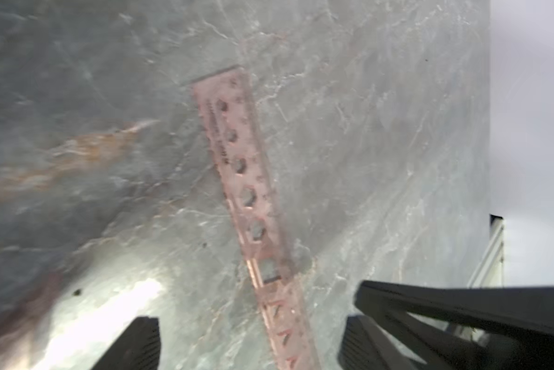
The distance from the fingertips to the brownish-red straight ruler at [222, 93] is 3.6 inches.
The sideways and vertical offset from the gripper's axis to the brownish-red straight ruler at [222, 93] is 0.4 inches to the left and 1.8 inches up.
